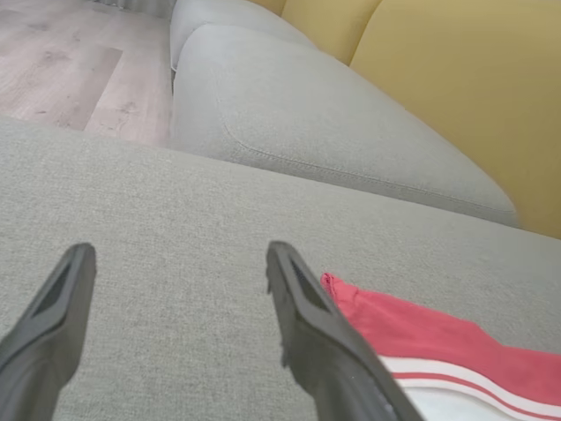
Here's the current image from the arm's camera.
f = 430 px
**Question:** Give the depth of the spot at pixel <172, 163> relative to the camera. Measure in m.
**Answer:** 0.42 m

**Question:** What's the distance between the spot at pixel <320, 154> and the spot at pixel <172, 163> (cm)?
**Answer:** 32 cm

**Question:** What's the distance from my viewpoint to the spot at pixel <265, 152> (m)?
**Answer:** 0.65 m

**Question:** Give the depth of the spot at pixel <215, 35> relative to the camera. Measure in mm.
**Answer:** 1311 mm

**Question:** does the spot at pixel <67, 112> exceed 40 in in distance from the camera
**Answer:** Yes

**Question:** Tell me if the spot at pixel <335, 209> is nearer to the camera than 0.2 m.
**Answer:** No

